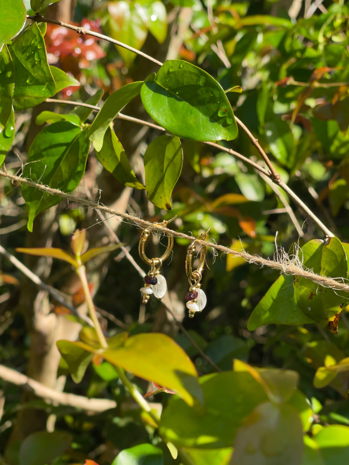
- What distance separates the thin twig at (239, 157) from the camera? No need to be exact. Write numbers in words.
- Twenty-one centimetres
- More than 33 centimetres between the camera and the sunlit leaf at (54, 165)? (Y/N)
- N
- Camera distance of the gold hoop earring at (195, 278)? No need to be exact. Write numbers in words.
- Twenty-one centimetres
- Depth check: which is nearer the camera, the spot at pixel (314, 349) or the spot at pixel (156, 171)?
- The spot at pixel (156, 171)
- distance from the gold hoop earring at (195, 278) to the spot at pixel (156, 171)? No need to be exact. Write numbers in words.
- Five centimetres
